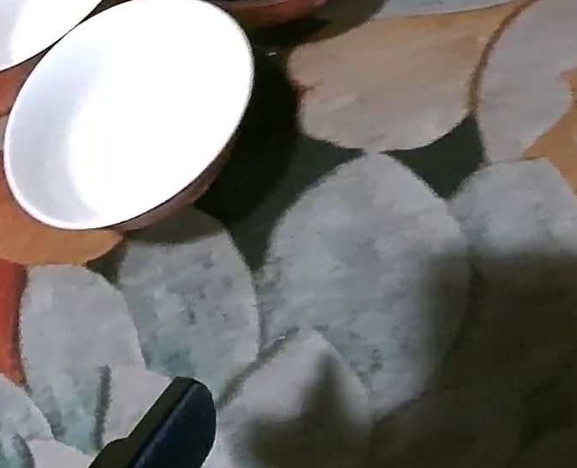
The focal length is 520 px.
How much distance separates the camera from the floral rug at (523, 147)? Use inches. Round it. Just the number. 8
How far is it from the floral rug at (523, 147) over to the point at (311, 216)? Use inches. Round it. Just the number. 4
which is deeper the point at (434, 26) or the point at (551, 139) point at (434, 26)
